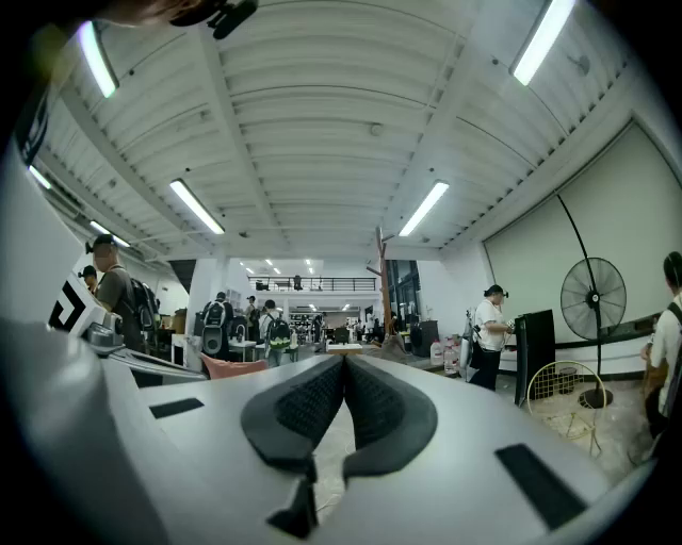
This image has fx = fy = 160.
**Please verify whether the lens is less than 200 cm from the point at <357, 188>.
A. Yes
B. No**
B

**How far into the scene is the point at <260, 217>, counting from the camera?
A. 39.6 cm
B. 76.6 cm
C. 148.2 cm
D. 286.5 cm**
D

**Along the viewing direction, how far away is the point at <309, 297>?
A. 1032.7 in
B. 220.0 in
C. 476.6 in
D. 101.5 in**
B

